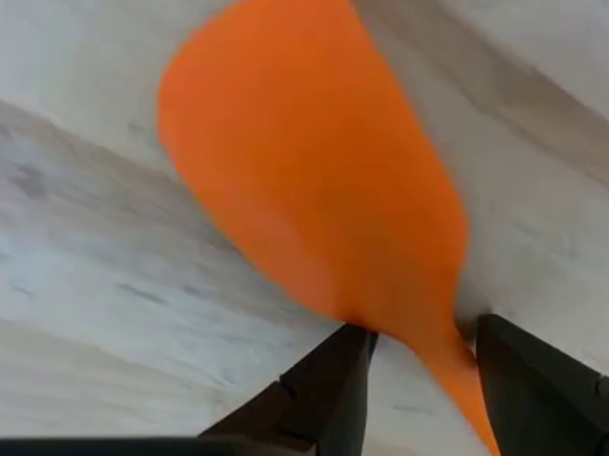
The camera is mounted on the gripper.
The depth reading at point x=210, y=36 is 7 cm.
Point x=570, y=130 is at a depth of 8 cm.
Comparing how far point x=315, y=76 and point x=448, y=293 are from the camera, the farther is point x=448, y=293.
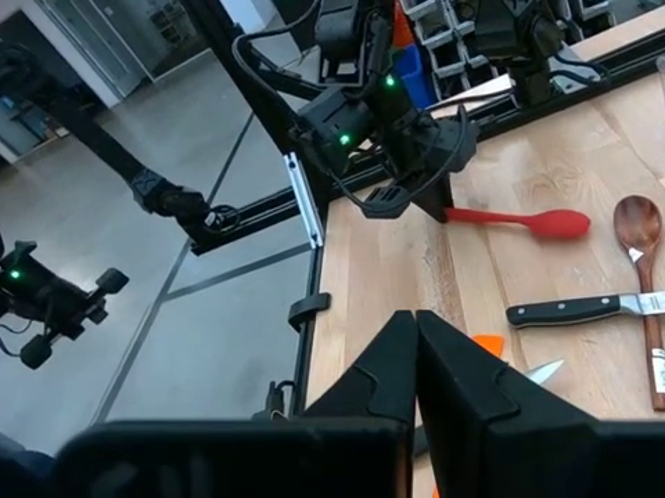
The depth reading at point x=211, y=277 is 260 cm.
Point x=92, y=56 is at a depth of 561 cm.
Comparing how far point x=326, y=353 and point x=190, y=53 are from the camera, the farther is point x=190, y=53.
